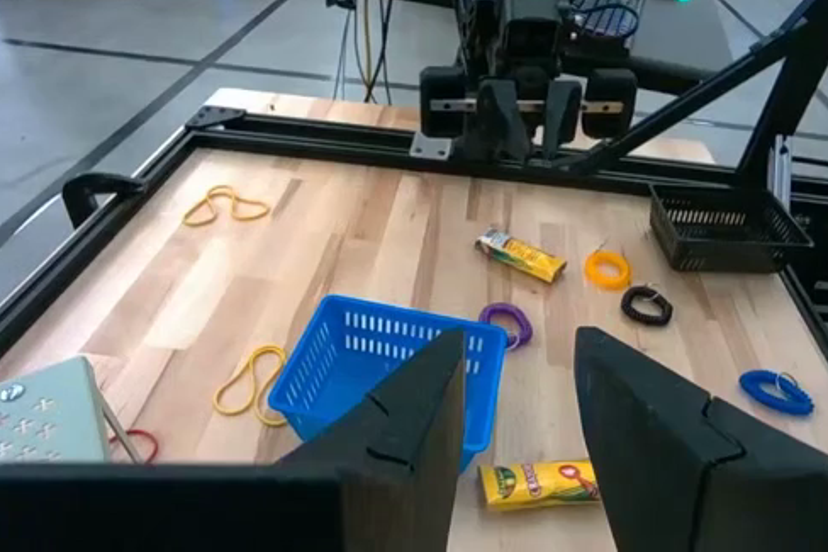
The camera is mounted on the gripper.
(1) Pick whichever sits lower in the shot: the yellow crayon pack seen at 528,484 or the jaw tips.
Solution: the yellow crayon pack seen at 528,484
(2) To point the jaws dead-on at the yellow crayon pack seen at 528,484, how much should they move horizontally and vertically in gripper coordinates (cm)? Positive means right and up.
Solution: (+2.6, -22.4)
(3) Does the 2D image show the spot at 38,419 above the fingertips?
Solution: no
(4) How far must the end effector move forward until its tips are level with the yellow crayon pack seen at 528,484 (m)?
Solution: 0.204
